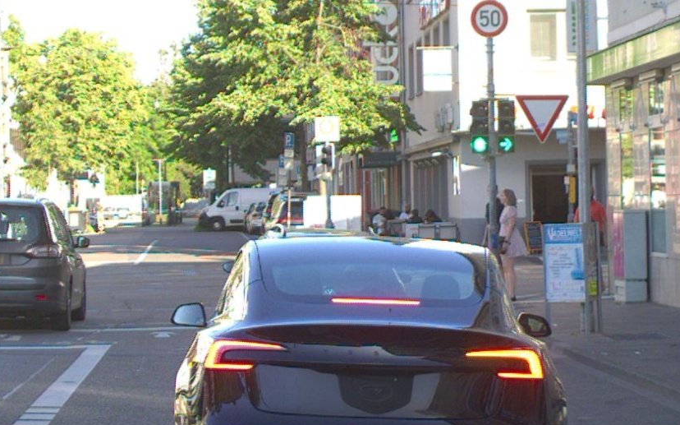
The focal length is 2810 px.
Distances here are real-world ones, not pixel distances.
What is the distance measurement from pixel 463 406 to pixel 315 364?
76 cm

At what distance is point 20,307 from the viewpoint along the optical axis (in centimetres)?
3519

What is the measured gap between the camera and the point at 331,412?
39.1ft

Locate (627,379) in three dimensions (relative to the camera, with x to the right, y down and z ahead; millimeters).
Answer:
(2657, 1527, 26009)

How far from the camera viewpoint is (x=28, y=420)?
21600mm

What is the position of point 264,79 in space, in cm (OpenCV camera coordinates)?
(-207, -359, 7657)

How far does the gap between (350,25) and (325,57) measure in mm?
1161

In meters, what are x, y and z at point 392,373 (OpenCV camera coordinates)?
(0.23, 0.69, 12.19)

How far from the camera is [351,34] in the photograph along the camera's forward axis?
76.6 m

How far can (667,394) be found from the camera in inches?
930

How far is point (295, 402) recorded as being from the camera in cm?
1225

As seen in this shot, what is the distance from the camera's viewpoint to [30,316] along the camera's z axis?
3534 cm

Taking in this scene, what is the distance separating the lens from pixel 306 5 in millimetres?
76614
